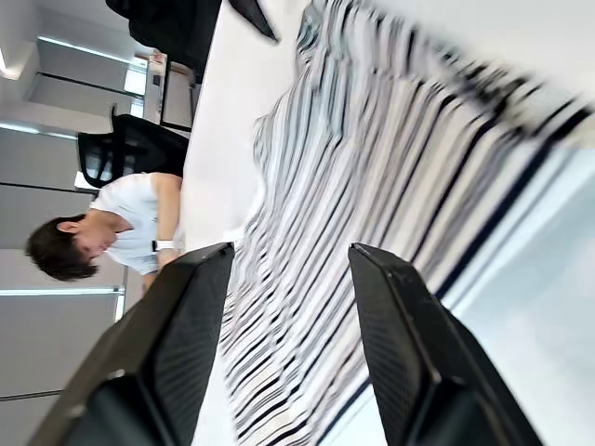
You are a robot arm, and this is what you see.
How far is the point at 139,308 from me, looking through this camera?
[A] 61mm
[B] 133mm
A
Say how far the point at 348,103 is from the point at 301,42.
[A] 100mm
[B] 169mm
A
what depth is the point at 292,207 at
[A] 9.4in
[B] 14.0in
A
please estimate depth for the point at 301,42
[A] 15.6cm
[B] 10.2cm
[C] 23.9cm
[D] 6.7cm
C
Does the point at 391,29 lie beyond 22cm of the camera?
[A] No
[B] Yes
A
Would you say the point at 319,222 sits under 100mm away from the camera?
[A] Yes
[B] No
B
